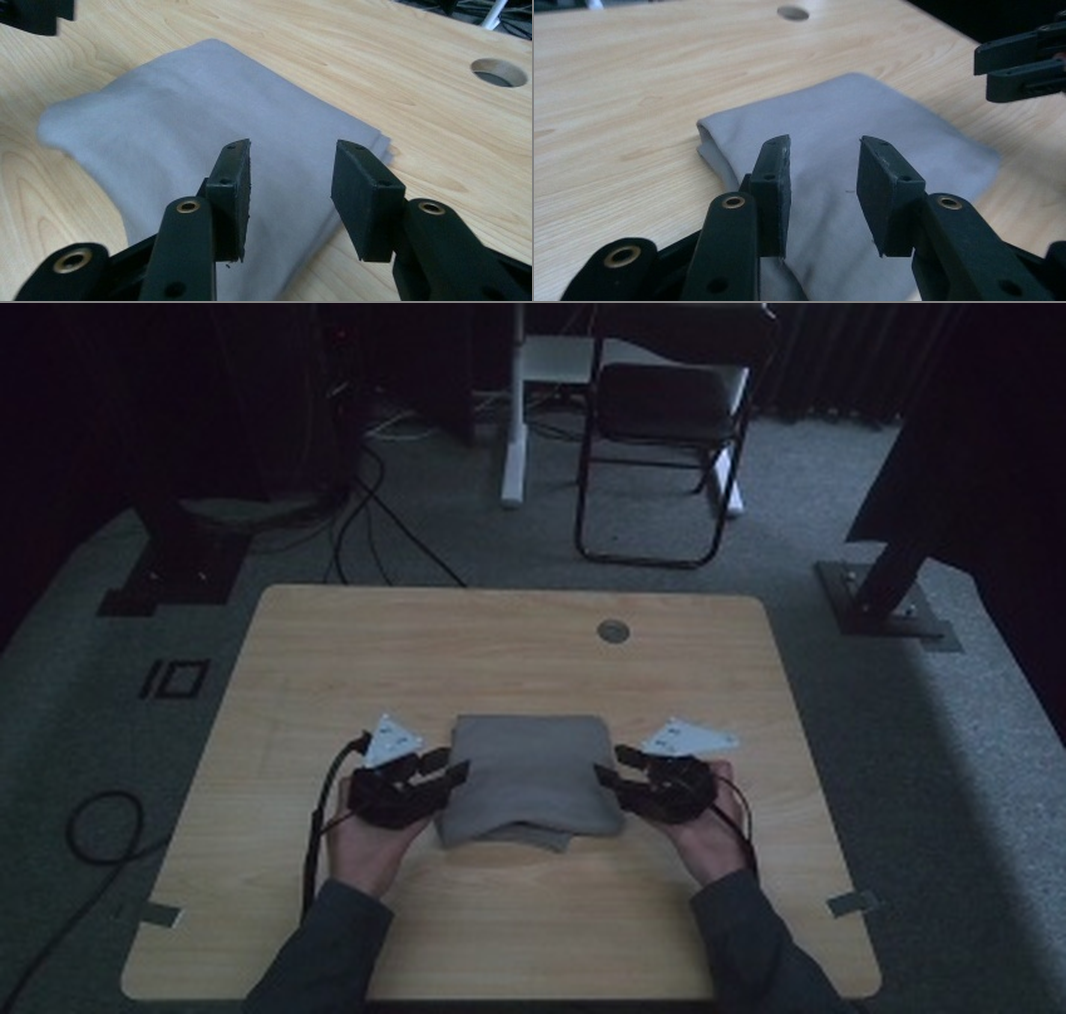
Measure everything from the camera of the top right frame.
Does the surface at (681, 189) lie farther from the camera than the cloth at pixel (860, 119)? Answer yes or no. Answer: No.
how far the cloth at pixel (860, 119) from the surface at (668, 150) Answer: Close to 17 cm.
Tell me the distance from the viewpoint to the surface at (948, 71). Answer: Estimated at 38 cm.
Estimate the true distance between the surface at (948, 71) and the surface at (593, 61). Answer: My estimate is 43 cm.
